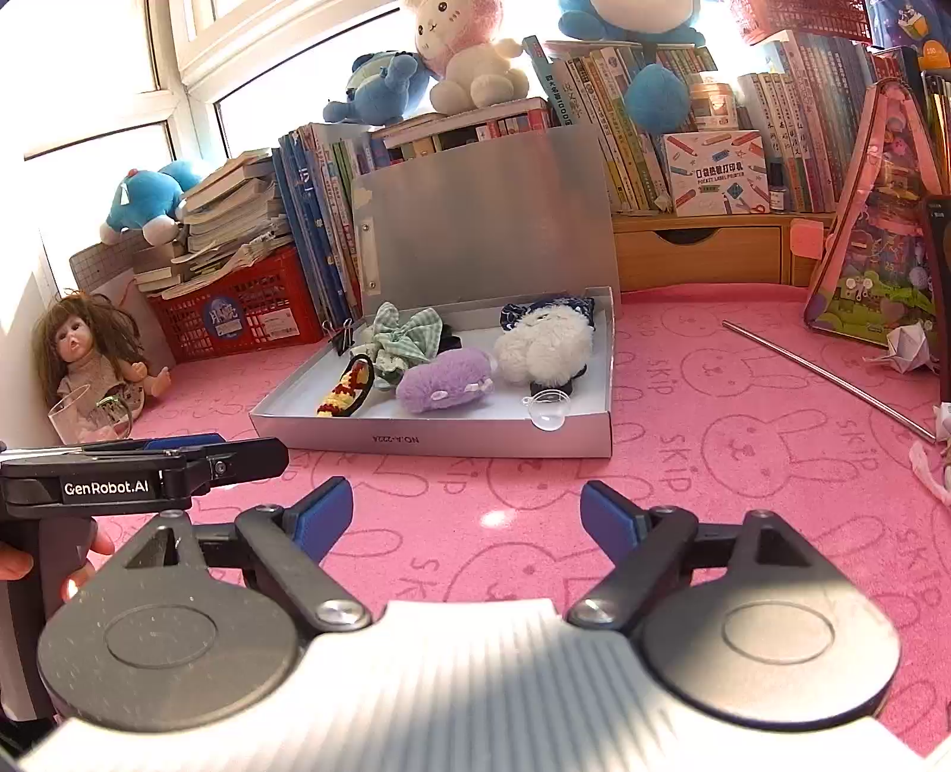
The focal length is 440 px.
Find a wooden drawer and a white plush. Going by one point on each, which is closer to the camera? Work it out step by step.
Wooden drawer: at (714, 256), depth ≈ 43.3 cm
White plush: at (546, 350), depth ≈ 33.1 cm
Depths: 33.1 < 43.3
Closer: white plush
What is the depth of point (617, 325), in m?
0.439
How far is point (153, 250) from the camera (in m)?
0.606
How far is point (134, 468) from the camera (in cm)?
13.0
